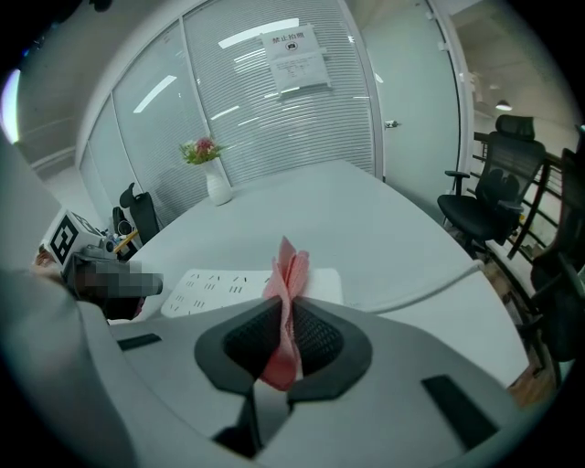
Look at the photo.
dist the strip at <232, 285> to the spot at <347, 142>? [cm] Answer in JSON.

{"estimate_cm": 103.9}

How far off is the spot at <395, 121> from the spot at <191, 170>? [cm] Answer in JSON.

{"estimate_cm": 191.4}

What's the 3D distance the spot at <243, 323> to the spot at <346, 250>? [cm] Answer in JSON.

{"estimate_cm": 17.0}

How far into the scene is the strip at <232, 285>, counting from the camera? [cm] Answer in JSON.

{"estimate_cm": 15.2}

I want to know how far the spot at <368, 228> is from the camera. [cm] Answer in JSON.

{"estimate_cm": 21.7}

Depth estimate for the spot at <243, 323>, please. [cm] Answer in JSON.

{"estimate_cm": 6.3}

